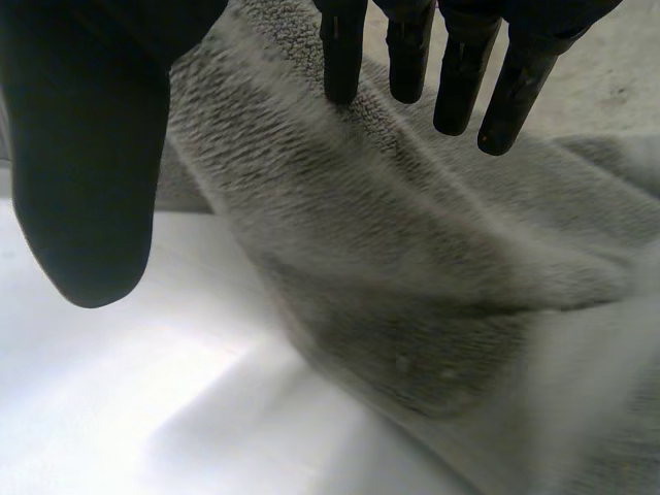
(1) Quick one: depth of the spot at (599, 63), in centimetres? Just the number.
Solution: 52.8
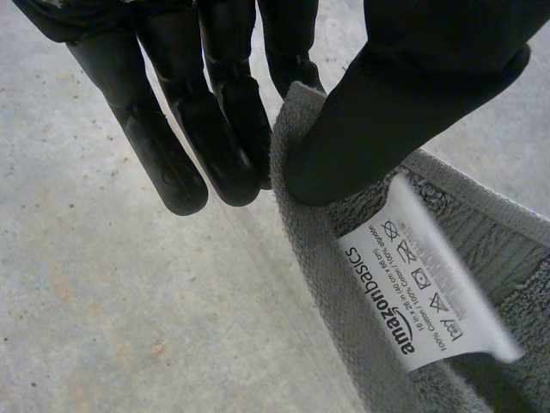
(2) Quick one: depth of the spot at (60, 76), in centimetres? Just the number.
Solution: 76.8
